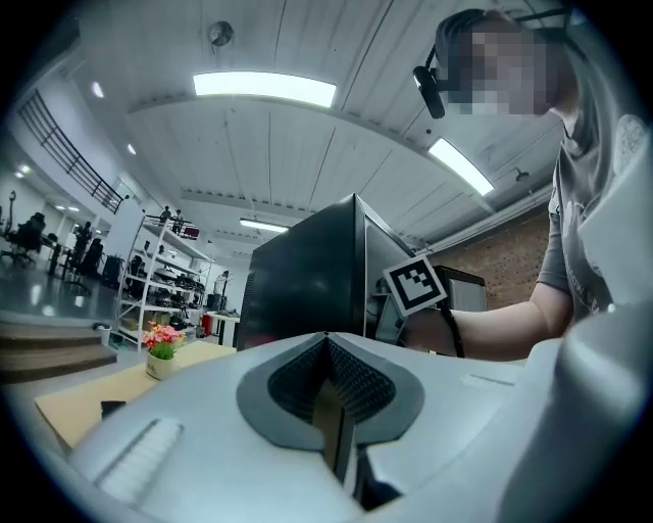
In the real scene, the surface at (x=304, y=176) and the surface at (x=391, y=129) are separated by 52 inches, point to point.
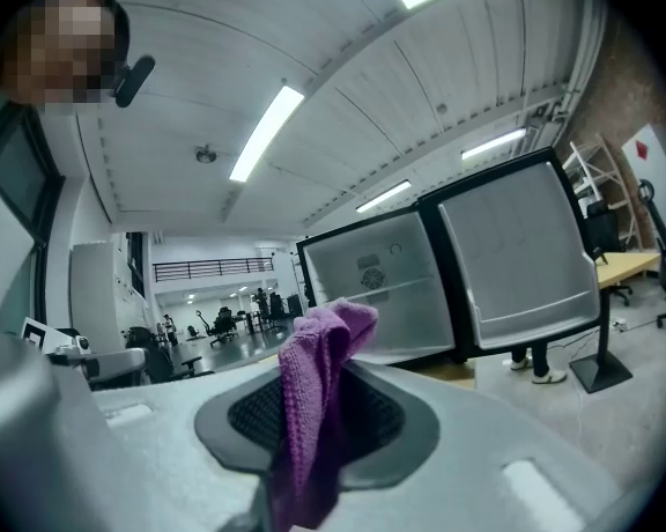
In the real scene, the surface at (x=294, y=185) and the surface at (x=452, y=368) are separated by 117 inches, point to point.
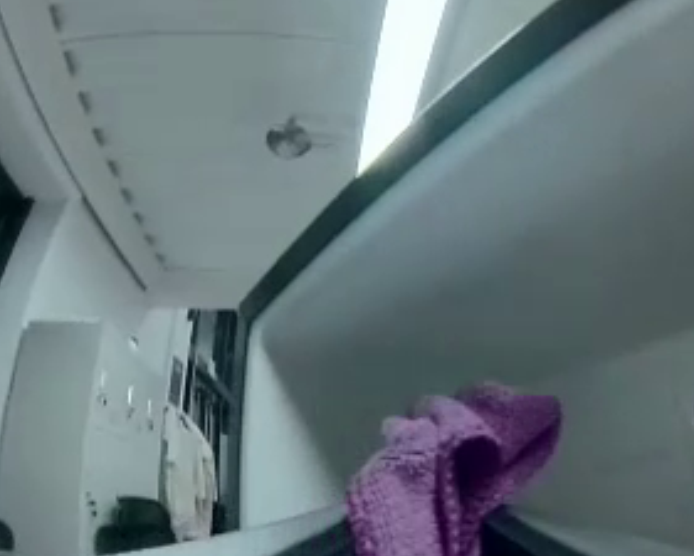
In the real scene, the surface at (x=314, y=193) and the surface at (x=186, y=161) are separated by 31 inches, point to point.
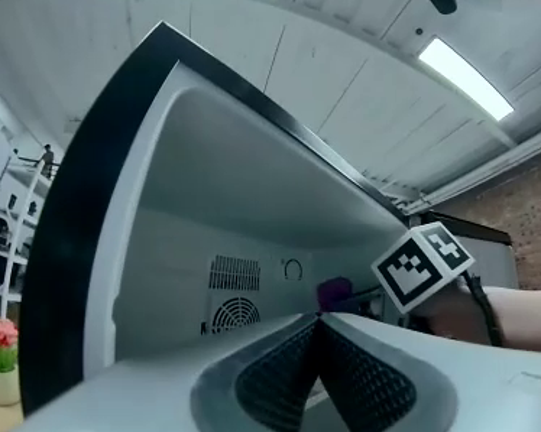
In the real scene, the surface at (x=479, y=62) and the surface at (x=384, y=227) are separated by 88 inches, point to point.
